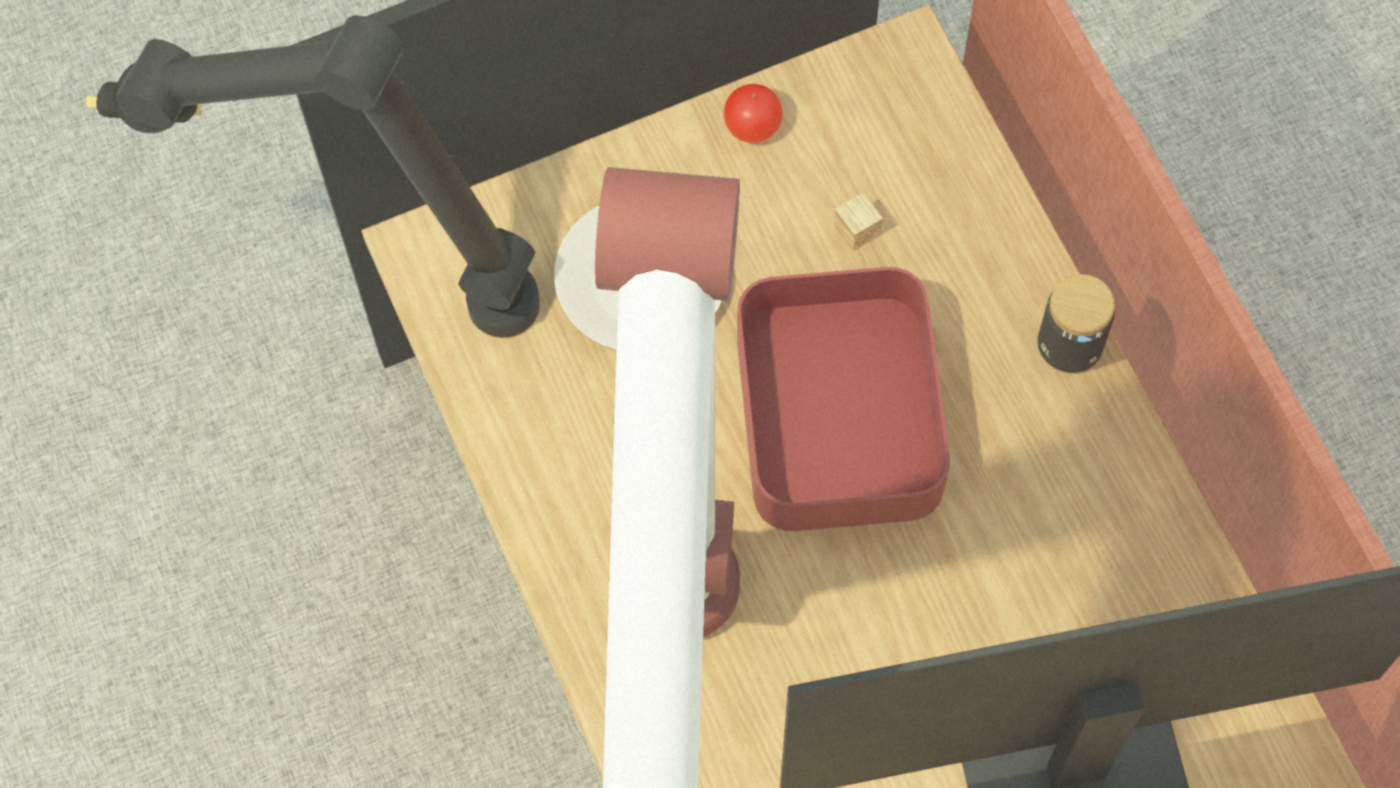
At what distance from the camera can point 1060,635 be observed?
7.151ft

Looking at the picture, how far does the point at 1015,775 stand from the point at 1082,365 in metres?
0.457

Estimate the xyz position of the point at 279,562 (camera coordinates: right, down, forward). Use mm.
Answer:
(-562, 225, 3414)

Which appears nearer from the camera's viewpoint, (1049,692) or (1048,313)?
(1049,692)

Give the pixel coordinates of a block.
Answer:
[858,221]

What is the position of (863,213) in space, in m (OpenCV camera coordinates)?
(0.180, -0.199, 2.811)

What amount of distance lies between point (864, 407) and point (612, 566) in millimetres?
860

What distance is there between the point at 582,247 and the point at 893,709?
0.770 m

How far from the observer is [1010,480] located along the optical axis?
273.5 centimetres

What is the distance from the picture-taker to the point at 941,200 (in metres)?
2.863

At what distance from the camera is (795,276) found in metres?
2.743

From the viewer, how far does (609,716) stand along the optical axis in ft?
6.368

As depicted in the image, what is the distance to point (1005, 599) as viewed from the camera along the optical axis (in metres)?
2.684

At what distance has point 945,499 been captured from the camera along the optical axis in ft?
8.948

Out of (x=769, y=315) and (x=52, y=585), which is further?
(x=52, y=585)

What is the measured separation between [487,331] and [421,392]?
732mm

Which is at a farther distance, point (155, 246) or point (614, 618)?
point (155, 246)

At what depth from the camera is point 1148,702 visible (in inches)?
96.28

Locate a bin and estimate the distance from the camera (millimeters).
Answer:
(841,399), 2769 millimeters
